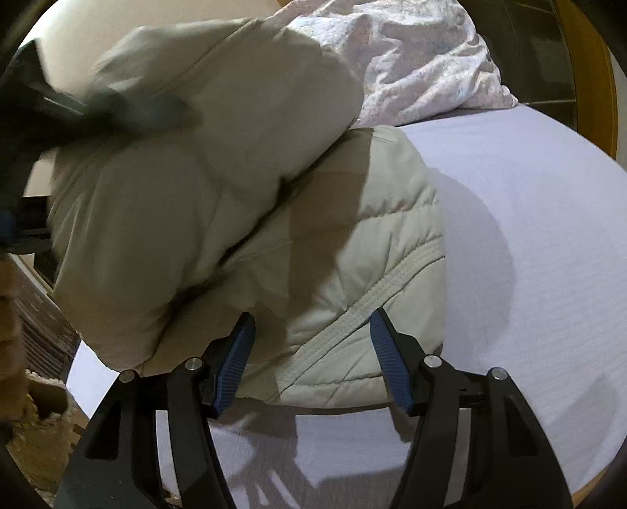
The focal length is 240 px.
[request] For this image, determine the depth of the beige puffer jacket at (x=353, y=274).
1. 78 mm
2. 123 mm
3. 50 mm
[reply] 2
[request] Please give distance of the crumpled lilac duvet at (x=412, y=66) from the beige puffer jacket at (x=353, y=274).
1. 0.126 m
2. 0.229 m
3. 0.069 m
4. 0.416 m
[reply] 4
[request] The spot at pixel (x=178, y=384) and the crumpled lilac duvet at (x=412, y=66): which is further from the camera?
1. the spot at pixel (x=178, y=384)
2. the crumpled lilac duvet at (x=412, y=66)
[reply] 2
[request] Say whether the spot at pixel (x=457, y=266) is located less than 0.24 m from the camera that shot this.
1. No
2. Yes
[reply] 2
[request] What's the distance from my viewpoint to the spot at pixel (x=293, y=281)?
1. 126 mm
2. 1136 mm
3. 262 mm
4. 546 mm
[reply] 1
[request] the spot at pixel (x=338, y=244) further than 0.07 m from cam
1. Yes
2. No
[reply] 1
